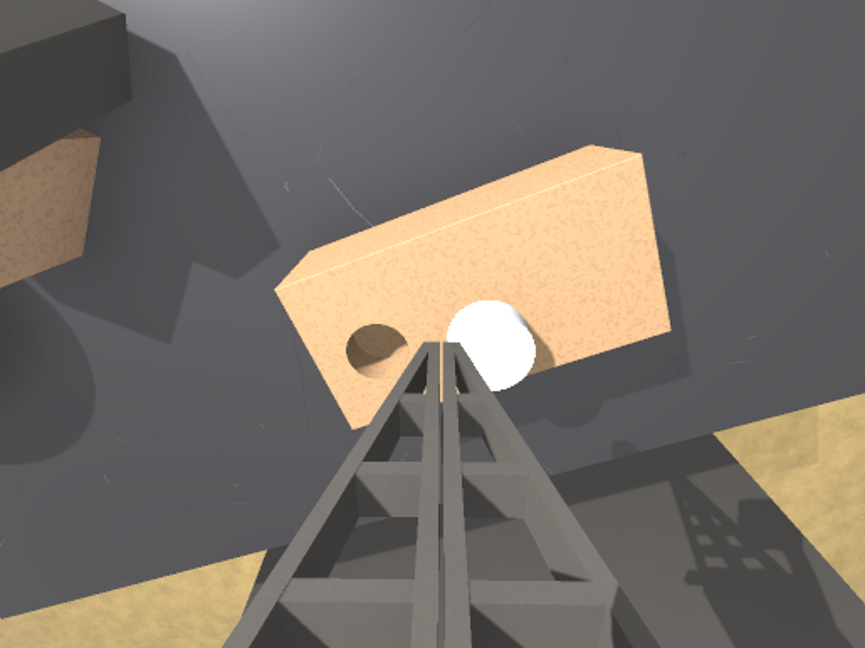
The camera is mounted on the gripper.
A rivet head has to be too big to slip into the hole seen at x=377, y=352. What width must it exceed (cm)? 3.2
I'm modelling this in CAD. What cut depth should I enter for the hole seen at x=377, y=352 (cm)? 2.3
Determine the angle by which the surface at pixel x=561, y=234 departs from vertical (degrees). 90
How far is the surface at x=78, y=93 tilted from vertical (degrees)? 0
